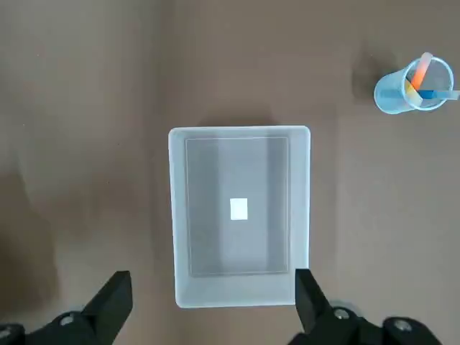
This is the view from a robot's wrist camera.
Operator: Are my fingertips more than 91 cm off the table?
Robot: No
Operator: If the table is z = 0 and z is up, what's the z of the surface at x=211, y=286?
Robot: 3.2 cm
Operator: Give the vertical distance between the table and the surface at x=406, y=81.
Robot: 7.0 cm
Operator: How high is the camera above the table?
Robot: 56.9 cm
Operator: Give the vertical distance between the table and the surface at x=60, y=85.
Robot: 0.0 cm
